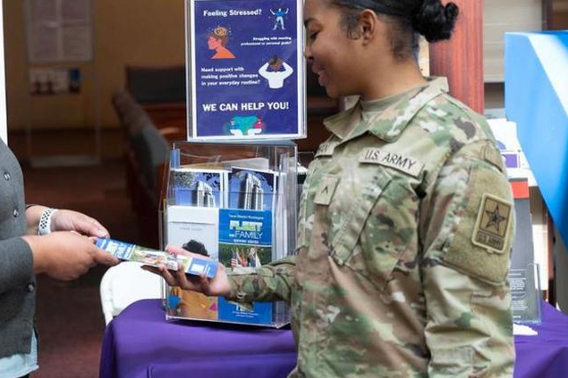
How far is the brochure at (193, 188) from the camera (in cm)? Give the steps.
Endpoints: (167, 186), (228, 189)
Physical span ≈ 13.5 cm
Span in the image = sqrt((228 - 167)^2 + (189 - 186)^2) = 61 px
Focal length ≈ 1040 px
Distance = focal length * physical span / span in the image = 1040 * 13.5 / 61 = 230.2 cm
